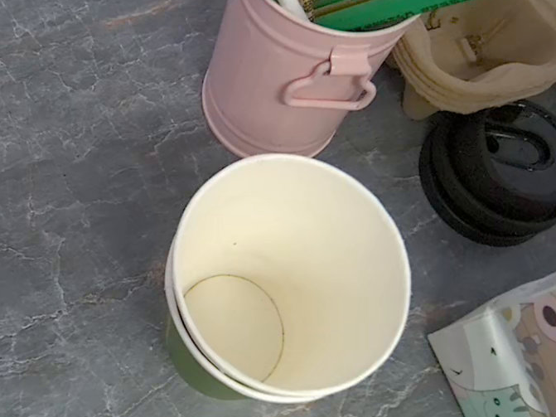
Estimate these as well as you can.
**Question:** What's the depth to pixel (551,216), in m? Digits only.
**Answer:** 0.394

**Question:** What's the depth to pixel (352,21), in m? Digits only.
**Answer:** 0.309

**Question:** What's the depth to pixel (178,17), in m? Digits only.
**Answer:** 0.402

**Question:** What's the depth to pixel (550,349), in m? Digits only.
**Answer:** 0.270

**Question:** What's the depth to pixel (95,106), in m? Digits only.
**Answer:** 0.357

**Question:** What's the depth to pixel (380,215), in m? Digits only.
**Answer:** 0.233

